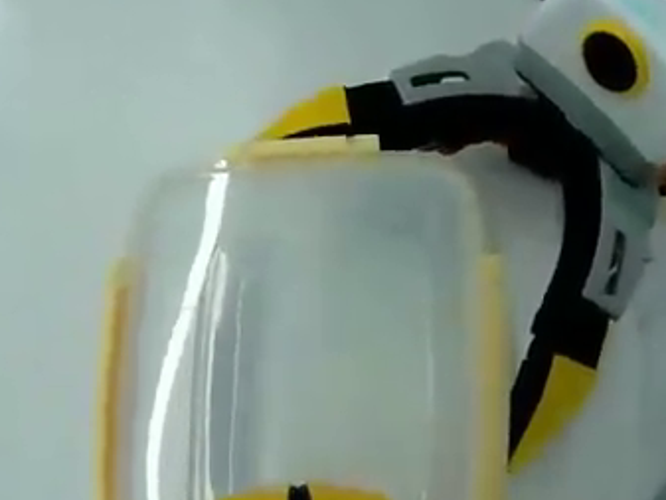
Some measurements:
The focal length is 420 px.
From this vantage point, how far off is the surface at x=210, y=376, in mm? Answer in JSON.
Answer:
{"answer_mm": 206}
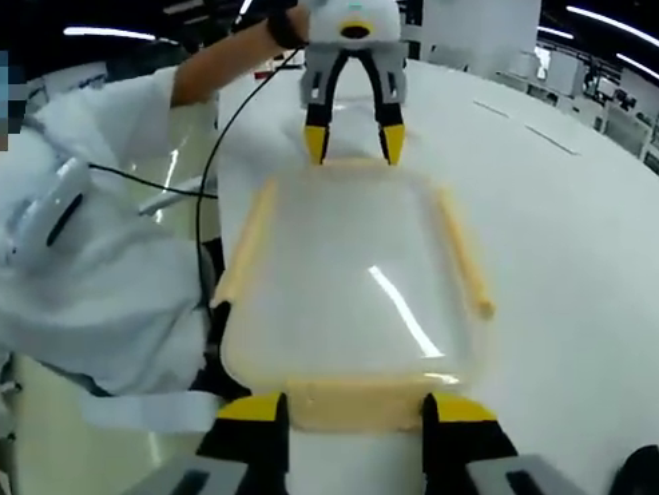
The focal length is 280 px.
From this vantage point, how far off is the surface at x=286, y=103, in mm? Answer in JSON.
Answer:
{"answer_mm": 525}
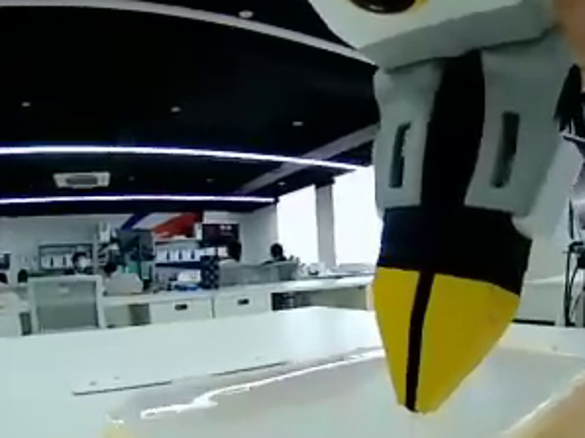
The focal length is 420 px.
From this vantage point, how far off is the surface at x=291, y=203, in mm? Answer in JSON.
Answer:
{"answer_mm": 5808}
